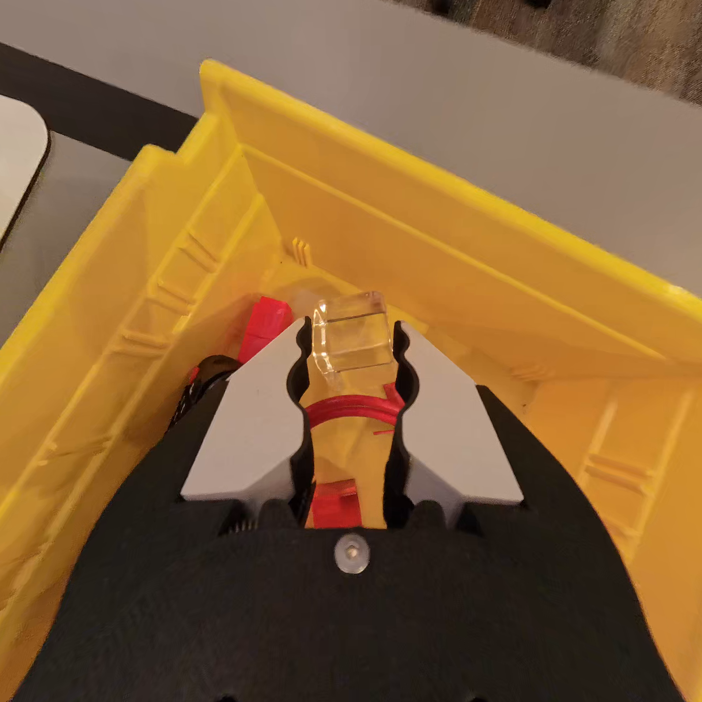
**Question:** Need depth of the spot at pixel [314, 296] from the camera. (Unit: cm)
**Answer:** 19.1cm

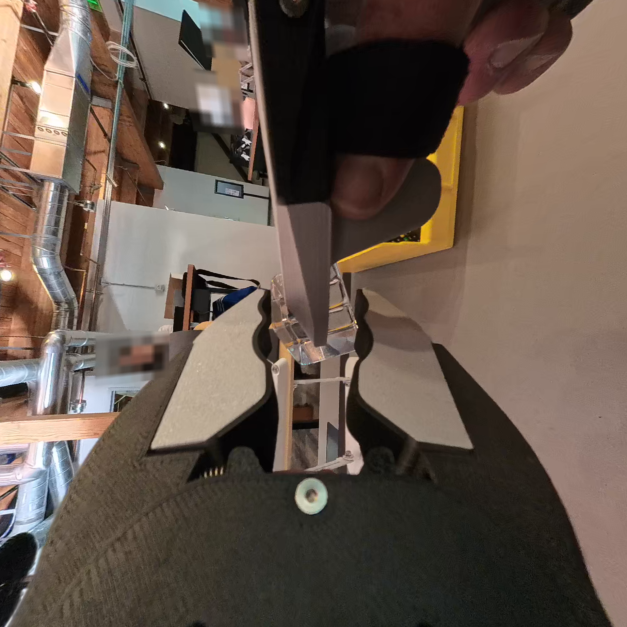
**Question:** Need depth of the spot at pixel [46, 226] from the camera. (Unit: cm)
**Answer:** 259.4cm

